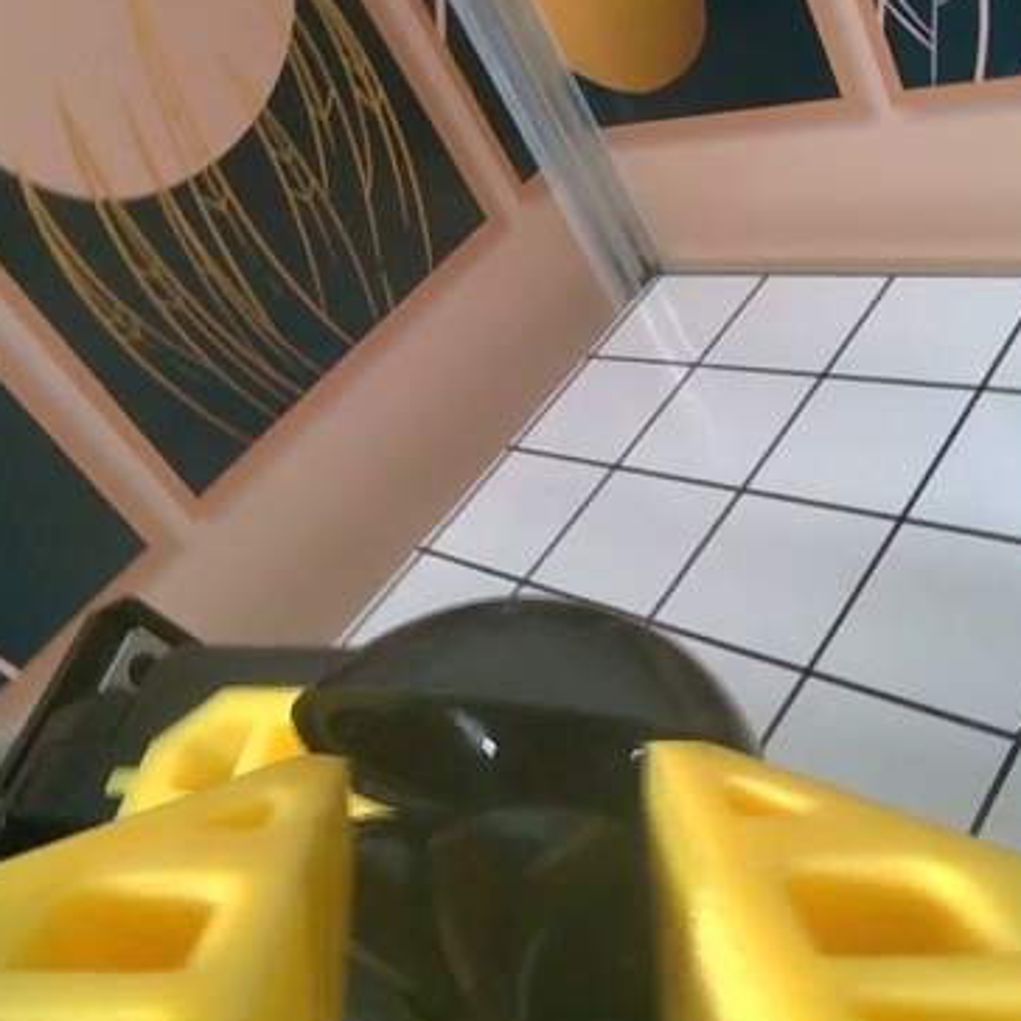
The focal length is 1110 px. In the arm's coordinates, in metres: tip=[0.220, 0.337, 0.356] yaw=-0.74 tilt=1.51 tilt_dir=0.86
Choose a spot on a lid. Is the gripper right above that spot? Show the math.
Lid: pixel (520, 699)
Where the gripper would land: (507, 818)
Error right in the image ≈ 0.005 m
Error up in the image ≈ 0.007 m
Image right, in the arm's axes = (cos(yaw), sin(yaw)) = (cos(-0.74), sin(-0.74)) = (0.738, -0.674)
Image up, in the arm's axes = (-sin(yaw), cos(yaw)) = (0.674, 0.738)
Move = error right * image right + error up * image up = 0.005 * (0.738, -0.674) + 0.007 * (0.674, 0.738) = (0.008, 0.002) m
Goal = tip + move = (0.220, 0.337) + (0.008, 0.002) = (0.228, 0.339) m
Distance to move = sqrt(0.008^2 + 0.002^2) = 0.008 m
Lined up (within 0.02 m)? 0.008 < 0.02, so yes
